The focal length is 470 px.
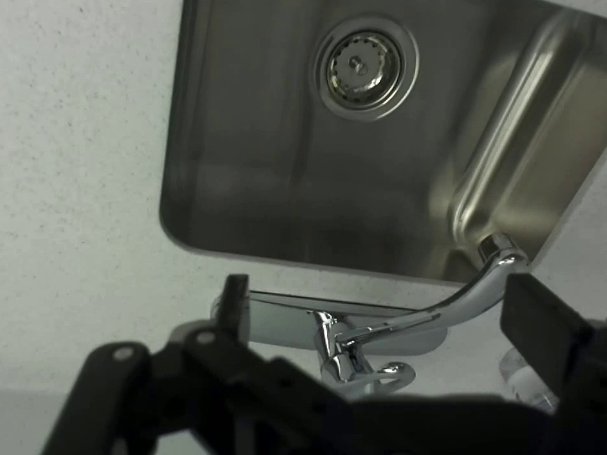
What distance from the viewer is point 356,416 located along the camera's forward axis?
0.272 ft

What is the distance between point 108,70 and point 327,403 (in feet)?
1.066

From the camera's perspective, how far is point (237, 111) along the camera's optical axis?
1.681ft

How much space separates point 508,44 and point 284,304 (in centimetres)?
35.7

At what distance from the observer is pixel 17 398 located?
501 millimetres

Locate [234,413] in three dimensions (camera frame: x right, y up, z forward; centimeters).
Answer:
(-1.4, -3.8, 9.6)

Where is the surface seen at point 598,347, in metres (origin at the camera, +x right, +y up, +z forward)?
(0.069, -0.028, 0.114)

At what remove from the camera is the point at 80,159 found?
372 mm

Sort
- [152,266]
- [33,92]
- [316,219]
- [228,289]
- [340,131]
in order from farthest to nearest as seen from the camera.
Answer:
[316,219] → [340,131] → [152,266] → [33,92] → [228,289]

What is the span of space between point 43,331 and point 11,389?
0.100 meters

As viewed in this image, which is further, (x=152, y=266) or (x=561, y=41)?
(x=561, y=41)

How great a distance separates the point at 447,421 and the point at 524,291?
71mm

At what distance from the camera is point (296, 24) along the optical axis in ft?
1.547

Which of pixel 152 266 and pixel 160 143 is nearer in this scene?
pixel 160 143

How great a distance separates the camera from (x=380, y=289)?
49.0 centimetres

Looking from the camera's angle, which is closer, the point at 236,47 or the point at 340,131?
the point at 236,47

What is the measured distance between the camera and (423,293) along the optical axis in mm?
499

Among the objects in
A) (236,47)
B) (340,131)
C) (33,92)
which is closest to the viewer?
(33,92)

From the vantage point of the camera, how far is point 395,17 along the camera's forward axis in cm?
48.7

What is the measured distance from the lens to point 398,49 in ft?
1.695

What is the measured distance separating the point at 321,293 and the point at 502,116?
0.953 feet

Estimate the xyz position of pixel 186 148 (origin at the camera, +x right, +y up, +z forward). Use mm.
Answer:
(-130, 88, 520)

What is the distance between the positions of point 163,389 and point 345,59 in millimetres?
480
